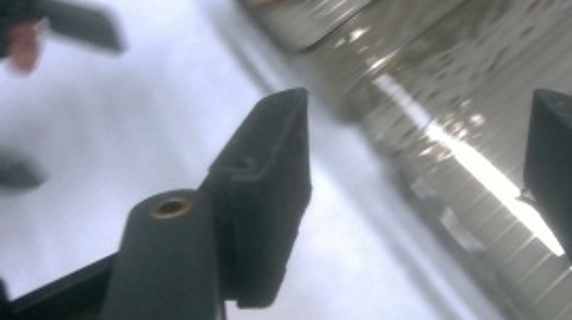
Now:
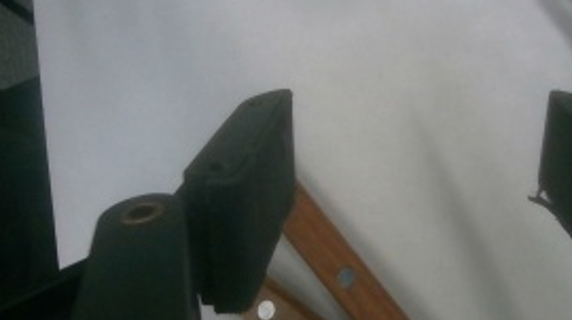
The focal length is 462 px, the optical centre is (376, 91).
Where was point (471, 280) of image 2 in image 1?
out of view
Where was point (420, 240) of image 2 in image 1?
out of view
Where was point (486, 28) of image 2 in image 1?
[321, 243]
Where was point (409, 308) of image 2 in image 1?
out of view
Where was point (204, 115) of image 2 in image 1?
out of view
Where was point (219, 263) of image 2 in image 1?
on the gripper
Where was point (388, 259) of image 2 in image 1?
out of view
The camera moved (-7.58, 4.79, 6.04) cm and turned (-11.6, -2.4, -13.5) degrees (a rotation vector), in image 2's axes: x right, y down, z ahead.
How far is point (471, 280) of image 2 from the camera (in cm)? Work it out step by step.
In image 1: out of view, so can't triangulate
Depth by eye ≈ 15.6 cm
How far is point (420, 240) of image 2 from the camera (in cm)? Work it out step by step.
In image 1: out of view, so can't triangulate
Depth by eye ≈ 16.4 cm
